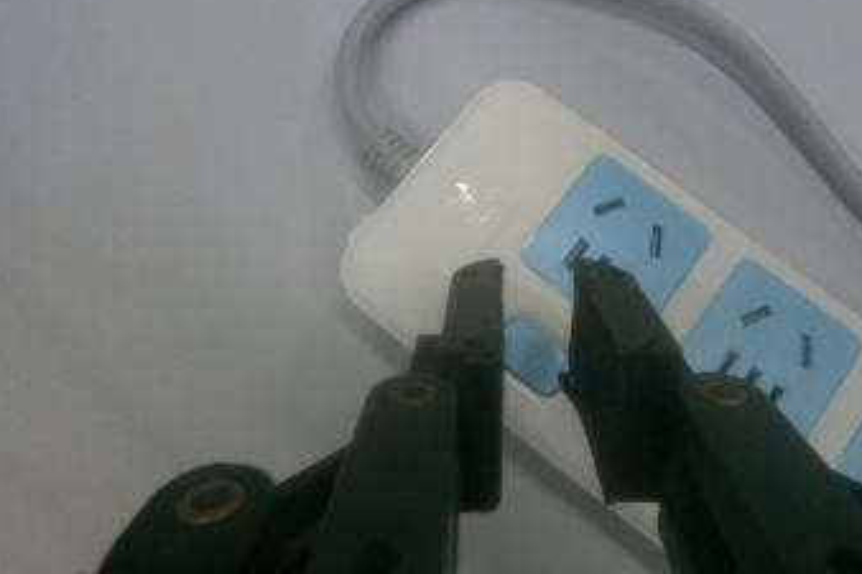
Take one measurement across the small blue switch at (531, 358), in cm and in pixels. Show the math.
True size: about 1.3 cm
Edge pixels: (520, 381), (546, 329)
Apparent size = sqrt((546 - 520)^2 + (381 - 329)^2) = 58 px
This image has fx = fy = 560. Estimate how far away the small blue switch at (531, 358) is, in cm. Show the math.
Distance from the camera = focal length * true size / apparent size = 560 * 1.3 / 58 = 12.6 cm
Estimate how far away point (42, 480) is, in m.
0.143
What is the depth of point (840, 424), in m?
0.123
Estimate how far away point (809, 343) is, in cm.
12.7
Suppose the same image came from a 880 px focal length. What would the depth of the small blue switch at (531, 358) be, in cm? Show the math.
Distance from the camera = focal length * true size / apparent size = 880 * 1.3 / 58 = 19.7 cm
